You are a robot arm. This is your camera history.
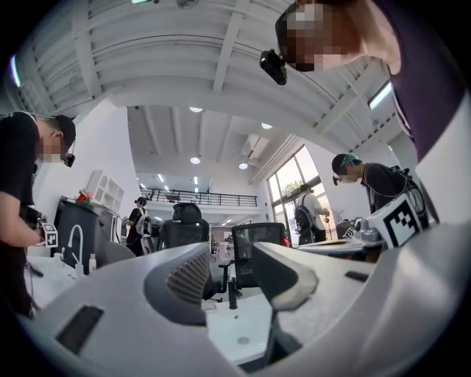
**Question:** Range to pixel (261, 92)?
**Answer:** Estimated at 1.21 meters.

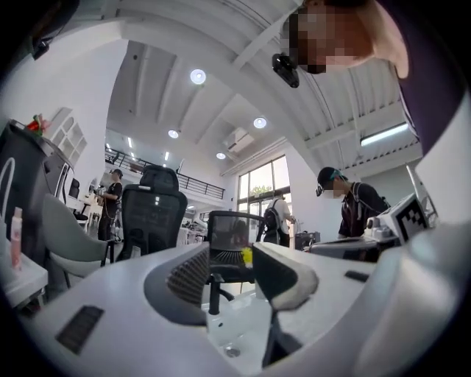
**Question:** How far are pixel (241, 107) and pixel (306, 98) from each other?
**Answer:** 3.79 meters or so.

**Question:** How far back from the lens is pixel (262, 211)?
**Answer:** It's 5.12 meters away.

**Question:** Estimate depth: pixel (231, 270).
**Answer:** It's roughly 0.77 meters from the lens.

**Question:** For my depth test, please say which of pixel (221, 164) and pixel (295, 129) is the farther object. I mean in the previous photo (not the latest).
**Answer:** Pixel (221, 164), I'd say.

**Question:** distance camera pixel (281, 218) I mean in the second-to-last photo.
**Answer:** Around 5.42 meters.

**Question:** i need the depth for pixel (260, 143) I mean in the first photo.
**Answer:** That's 5.12 meters.

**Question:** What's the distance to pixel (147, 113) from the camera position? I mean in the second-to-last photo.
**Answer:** About 3.35 meters from the camera.

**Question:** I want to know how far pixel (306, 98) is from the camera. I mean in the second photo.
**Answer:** Looks like 1.17 meters.

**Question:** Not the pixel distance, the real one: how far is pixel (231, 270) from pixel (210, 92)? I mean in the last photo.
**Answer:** The distance is about 5.38 meters.

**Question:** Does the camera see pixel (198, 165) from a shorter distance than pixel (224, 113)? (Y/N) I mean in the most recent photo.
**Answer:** N

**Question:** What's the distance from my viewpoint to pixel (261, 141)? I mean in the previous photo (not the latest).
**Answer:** I'd estimate 5.04 meters.

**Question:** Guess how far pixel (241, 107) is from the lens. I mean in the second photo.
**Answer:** 4.18 meters.

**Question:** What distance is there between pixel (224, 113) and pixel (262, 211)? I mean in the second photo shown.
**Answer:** My estimate is 4.92 meters.

